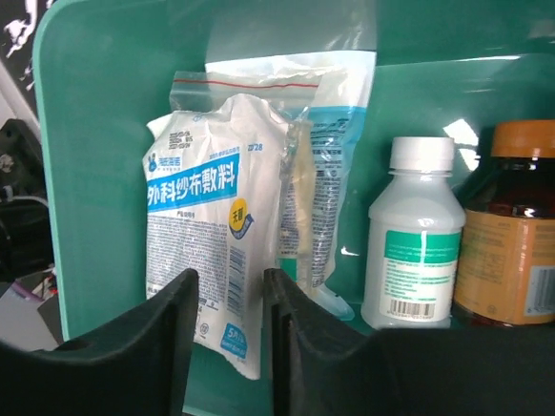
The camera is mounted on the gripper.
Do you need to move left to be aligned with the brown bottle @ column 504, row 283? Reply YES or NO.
NO

